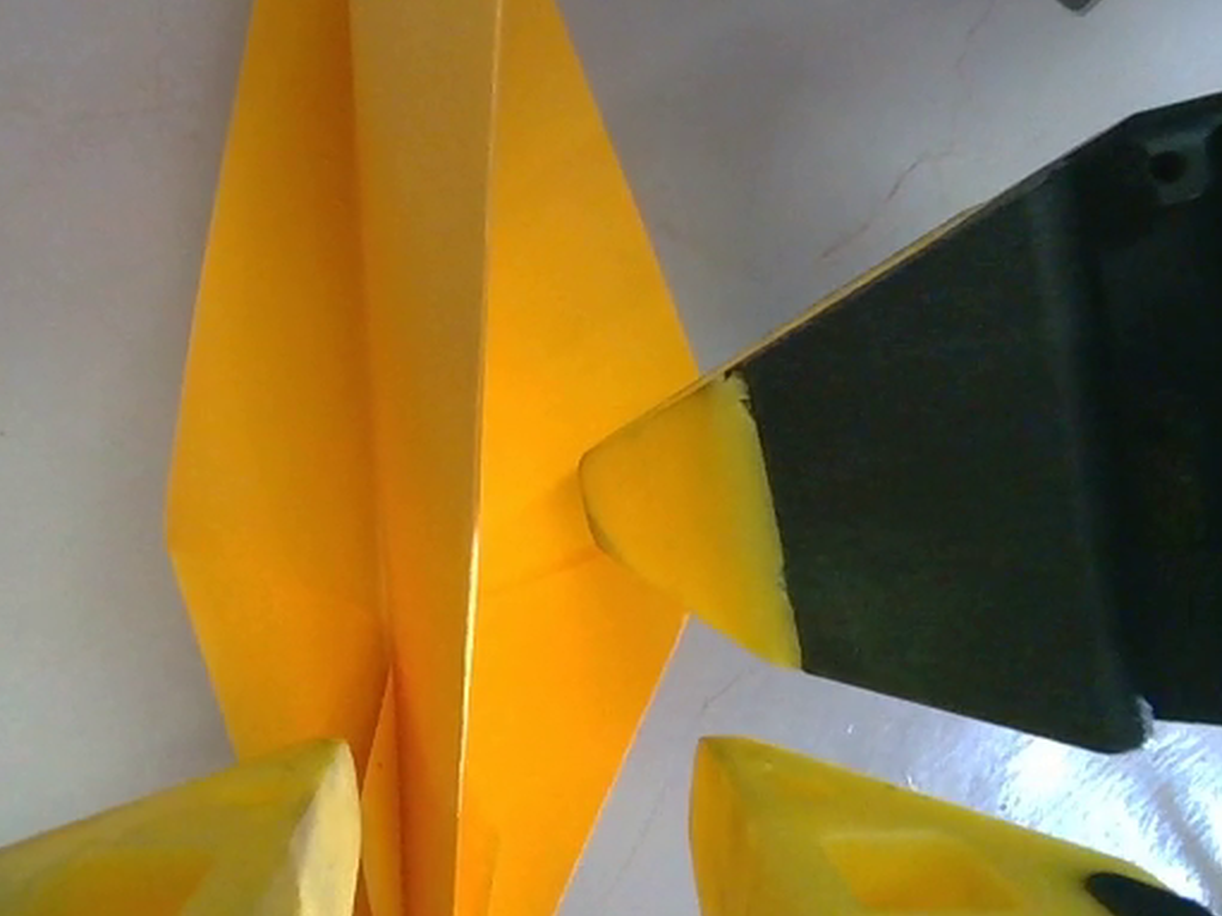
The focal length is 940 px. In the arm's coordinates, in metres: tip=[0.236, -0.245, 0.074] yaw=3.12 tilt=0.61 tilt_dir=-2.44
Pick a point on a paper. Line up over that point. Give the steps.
Paper: pixel (436, 414)
Going straight down, the gripper lands at: (362, 654)
Gap right in the picture ≈ 0.007 m
Gap up in the picture ≈ 0.035 m
Picture right, in the arm's axes = (cos(yaw), sin(yaw)) = (cos(3.12), sin(3.12)) = (-1.000, 0.022)
Picture up, in the arm's axes = (-sin(yaw), cos(yaw)) = (-0.022, -1.000)
Move = gap right × picture right + gap up × picture up = 0.007 × (-1.000, 0.022) + 0.035 × (-0.022, -1.000) = (-0.008, -0.035) m
Target = tip + move = (0.236, -0.245) + (-0.008, -0.035) = (0.228, -0.280) m
Distance to move = √((-0.008)² + (-0.035)²) = 0.036 m
Lined up already (within 0.02 m)? 0.036 ≥ 0.02, so no
